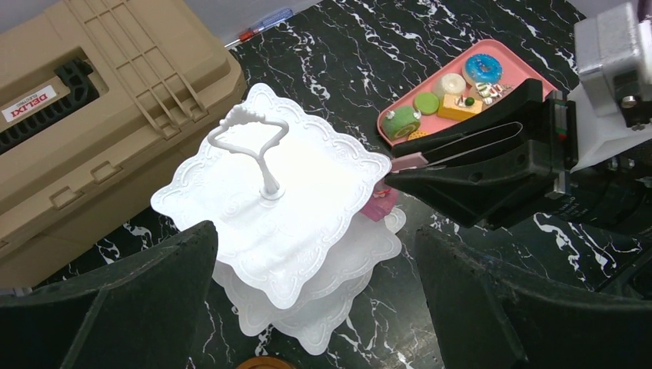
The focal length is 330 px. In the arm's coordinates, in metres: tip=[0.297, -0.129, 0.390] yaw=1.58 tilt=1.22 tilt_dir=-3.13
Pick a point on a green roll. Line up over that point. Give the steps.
Green roll: pixel (401, 122)
Going straight down, the gripper lands at: (315, 258)
Gap right in the image ≈ 0.136 m
Gap up in the image ≈ 0.245 m
Image right, in the arm's axes = (cos(yaw), sin(yaw)) = (cos(1.58), sin(1.58)) = (-0.009, 1.000)
Image up, in the arm's axes = (-sin(yaw), cos(yaw)) = (-1.000, -0.009)
Move = gap right × image right + gap up × image up = 0.136 × (-0.009, 1.000) + 0.245 × (-1.000, -0.009) = (-0.246, 0.134) m
Target = tip + move = (0.297, -0.129) + (-0.246, 0.134) = (0.051, 0.005) m
Distance to move = √((-0.246)² + 0.134²) = 0.280 m
Lined up before moving (within 0.02 m)? 0.280 ≥ 0.02, so no
